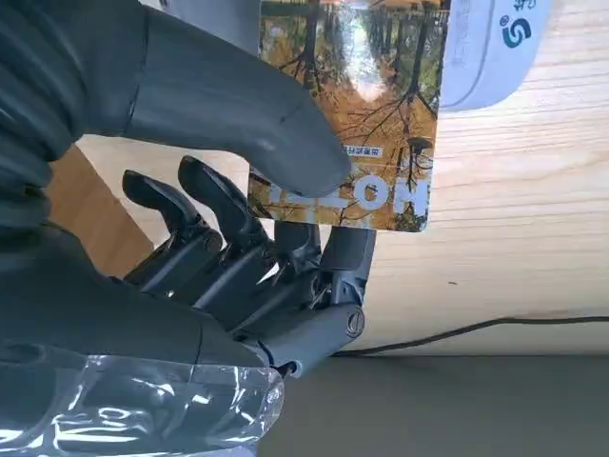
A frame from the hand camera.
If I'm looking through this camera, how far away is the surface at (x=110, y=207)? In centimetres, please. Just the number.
25.5
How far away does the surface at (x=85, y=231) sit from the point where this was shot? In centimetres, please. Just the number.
23.6
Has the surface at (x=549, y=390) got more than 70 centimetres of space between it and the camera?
No.
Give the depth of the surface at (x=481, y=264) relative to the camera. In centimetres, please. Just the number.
27.4
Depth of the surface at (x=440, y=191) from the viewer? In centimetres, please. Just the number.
22.7
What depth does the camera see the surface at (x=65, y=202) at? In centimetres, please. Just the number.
22.5
